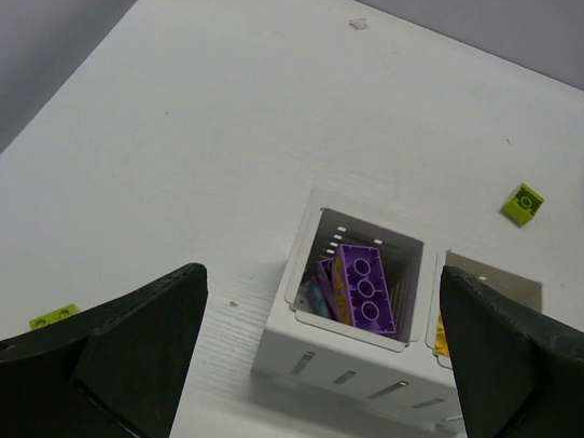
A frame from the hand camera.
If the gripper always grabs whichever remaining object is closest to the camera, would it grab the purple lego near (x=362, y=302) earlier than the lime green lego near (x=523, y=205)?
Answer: yes
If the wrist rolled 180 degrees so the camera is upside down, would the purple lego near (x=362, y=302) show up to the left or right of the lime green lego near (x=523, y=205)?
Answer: right
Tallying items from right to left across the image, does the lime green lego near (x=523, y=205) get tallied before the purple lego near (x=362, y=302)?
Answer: yes
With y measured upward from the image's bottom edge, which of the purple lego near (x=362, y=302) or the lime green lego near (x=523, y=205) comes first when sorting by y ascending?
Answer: the purple lego
